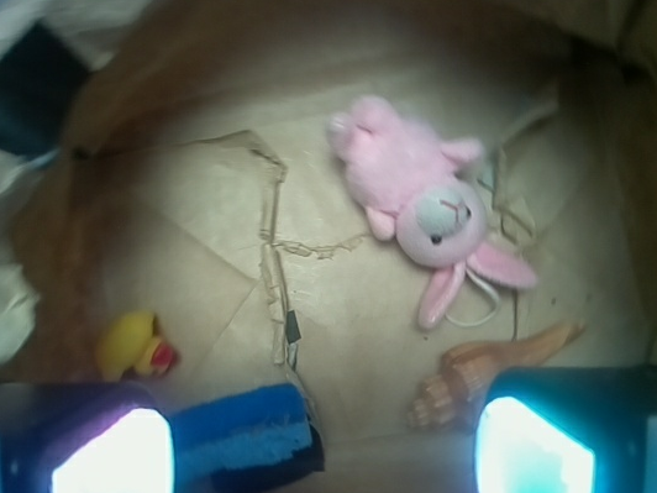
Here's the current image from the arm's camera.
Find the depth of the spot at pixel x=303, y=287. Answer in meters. 0.191 meters
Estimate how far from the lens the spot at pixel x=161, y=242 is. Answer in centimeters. 19.4 centimeters
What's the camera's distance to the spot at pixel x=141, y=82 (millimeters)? 170 millimeters
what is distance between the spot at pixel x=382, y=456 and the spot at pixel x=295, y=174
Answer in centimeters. 13.8 centimeters
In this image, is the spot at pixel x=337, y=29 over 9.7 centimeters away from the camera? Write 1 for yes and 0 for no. 1
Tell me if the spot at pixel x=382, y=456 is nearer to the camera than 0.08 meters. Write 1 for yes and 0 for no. 0
